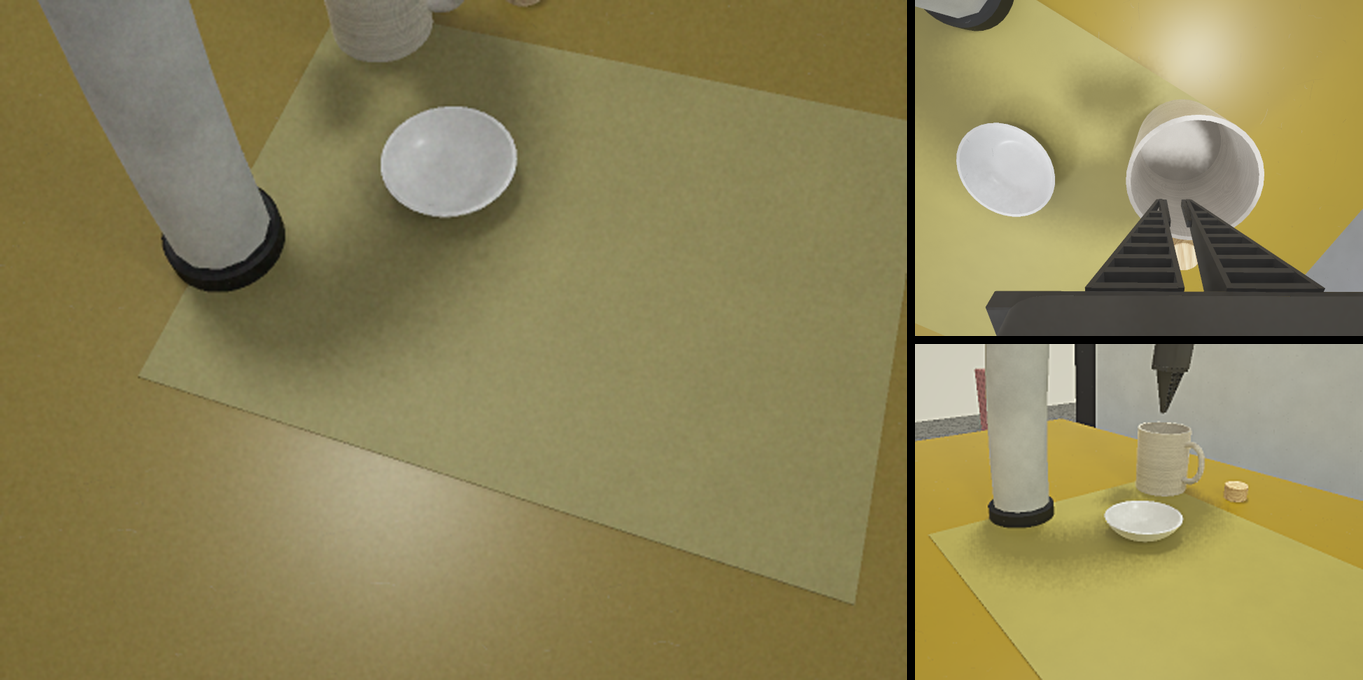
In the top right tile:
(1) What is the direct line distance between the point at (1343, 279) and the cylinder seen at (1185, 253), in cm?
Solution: 31.8
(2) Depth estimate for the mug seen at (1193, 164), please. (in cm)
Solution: 25.9
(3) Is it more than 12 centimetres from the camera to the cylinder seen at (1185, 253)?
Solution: yes
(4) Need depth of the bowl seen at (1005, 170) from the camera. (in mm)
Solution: 276
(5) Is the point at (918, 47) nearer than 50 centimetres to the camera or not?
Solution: yes
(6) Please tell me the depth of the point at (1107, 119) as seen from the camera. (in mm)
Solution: 253
